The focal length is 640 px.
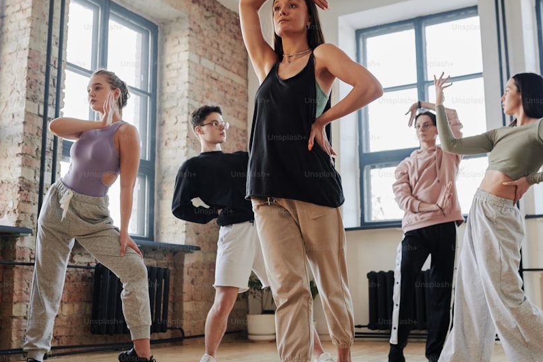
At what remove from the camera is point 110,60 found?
5.54 m

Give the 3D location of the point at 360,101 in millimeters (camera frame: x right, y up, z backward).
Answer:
(278, 248, -1998)

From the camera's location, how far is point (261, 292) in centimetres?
611

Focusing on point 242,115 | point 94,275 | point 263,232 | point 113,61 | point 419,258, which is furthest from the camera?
point 242,115

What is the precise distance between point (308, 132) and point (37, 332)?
60.5 inches

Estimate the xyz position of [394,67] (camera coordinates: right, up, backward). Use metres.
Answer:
(1.27, 1.16, -6.59)

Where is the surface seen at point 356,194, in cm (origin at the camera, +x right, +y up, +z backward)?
(85, -14, -643)

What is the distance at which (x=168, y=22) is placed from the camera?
6.13 meters

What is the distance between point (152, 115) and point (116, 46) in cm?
68

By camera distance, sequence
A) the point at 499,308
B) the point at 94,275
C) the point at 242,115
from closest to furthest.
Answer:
the point at 499,308, the point at 94,275, the point at 242,115

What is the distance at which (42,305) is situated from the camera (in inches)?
108

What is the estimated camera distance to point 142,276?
2698 mm

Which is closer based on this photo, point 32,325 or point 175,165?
point 32,325

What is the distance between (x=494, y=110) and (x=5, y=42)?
12.8ft

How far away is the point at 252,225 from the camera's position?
3.31m

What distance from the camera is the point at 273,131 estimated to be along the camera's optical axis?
1.99 m

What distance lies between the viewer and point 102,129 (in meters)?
2.83

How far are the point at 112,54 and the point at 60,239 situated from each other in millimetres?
3147

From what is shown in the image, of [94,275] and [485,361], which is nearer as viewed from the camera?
[485,361]

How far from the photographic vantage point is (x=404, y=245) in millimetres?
3631

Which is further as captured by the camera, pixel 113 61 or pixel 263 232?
pixel 113 61

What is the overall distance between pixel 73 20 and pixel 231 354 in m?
2.90

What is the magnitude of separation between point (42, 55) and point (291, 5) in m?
2.90
